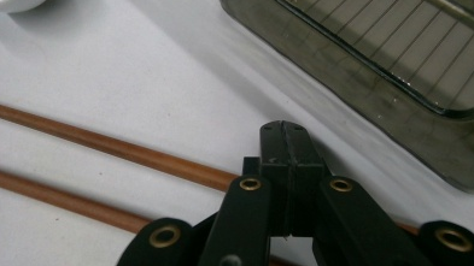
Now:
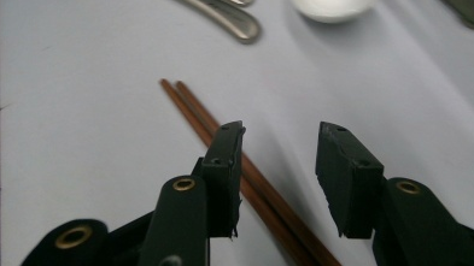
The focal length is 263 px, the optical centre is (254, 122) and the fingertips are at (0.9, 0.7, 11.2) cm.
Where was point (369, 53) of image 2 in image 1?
[84, 28]
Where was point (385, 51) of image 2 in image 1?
[100, 21]
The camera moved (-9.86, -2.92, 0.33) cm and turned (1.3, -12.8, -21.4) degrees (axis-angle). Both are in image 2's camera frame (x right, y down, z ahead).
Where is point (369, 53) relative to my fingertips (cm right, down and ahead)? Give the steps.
Match in image 1: (84, 28)
Lens distortion: small
With the camera's turn undone = (84, 28) rotated by (-1.3, 12.8, 21.4) degrees = (196, 3)
Disparity in x = 196 − 369 = -173 px
Pixels from centre = 196 − 254 = -58 px
Depth = (focal length × move right − pixels from centre × move ahead) / disparity = (263 × (-9.86) − (-58) × 0.33) / (-173) = (-2593.18 − (-19.14)) / (-173) = -2574.04 / (-173) = 14.9 cm
Right of the camera = (x − centre x) × depth / focal length = (369 − 254) × 14.9 / 263 = 6.5 cm
Down from the camera = (y − centre y) × depth / focal length = (53 − 122) × 14.9 / 263 = -3.9 cm
From the fingertips = (right, down, depth) − fingertips = (6.5, -3.9, 14.9) − (0.9, 0.7, 11.2) = (5.6, -4.6, 3.7) cm
If I closed now, would that point be between the fingertips? no
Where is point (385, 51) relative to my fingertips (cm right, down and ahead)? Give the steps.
Match in image 1: (100, 21)
Lens distortion: small
With the camera's turn undone = (100, 21) rotated by (-1.3, 12.8, 21.4) degrees = (211, 1)
Disparity in x = 211 − 385 = -174 px
Pixels from centre = 211 − 254 = -43 px
Depth = (focal length × move right − pixels from centre × move ahead) / disparity = (263 × (-9.86) − (-43) × 0.33) / (-174) = (-2593.18 − (-14.19)) / (-174) = -2578.99 / (-174) = 14.8 cm
Right of the camera = (x − centre x) × depth / focal length = (385 − 254) × 14.8 / 263 = 7.4 cm
Down from the camera = (y − centre y) × depth / focal length = (51 − 122) × 14.8 / 263 = -4.0 cm
From the fingertips = (right, down, depth) − fingertips = (7.4, -4.0, 14.8) − (0.9, 0.7, 11.2) = (6.5, -4.7, 3.6) cm
If I closed now, would that point be between the fingertips? no
